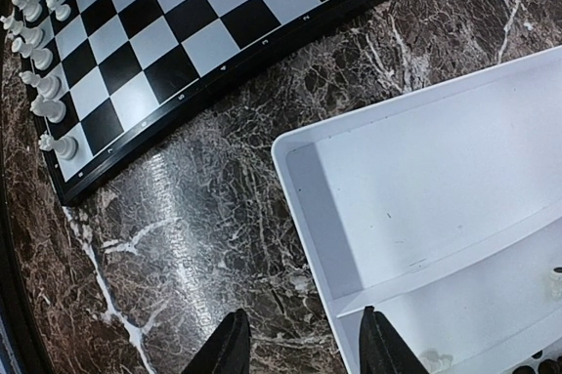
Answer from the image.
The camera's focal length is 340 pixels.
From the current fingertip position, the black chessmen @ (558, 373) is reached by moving 0.20 meters to the right, 0.13 meters down and 0.02 meters forward.
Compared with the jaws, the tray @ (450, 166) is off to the right.
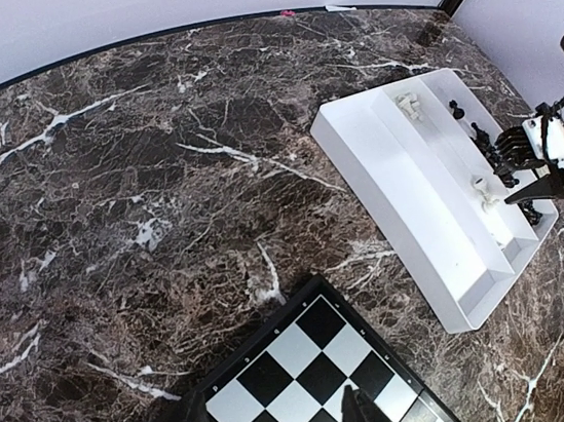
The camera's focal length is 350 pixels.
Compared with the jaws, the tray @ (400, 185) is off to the right.
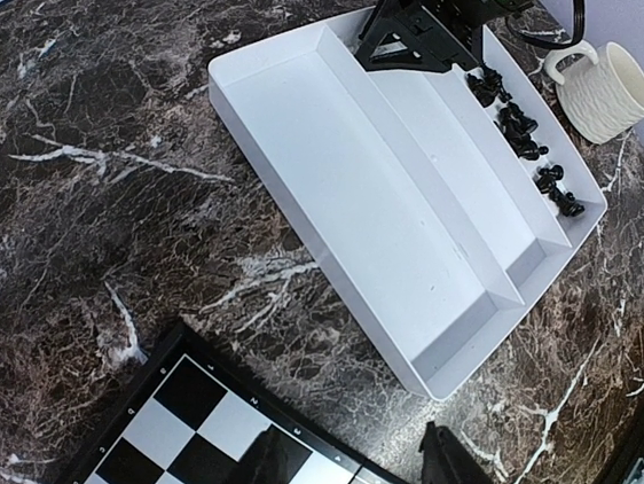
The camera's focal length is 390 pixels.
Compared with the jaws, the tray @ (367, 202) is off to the right.
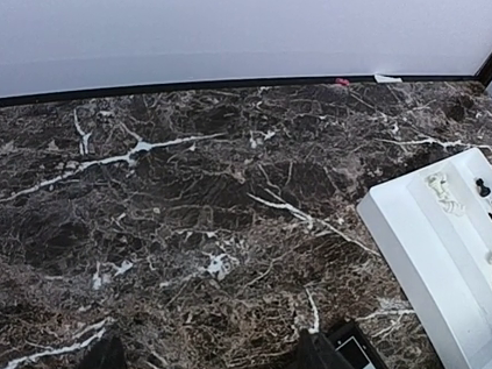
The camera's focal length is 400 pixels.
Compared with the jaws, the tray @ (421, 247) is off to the right.
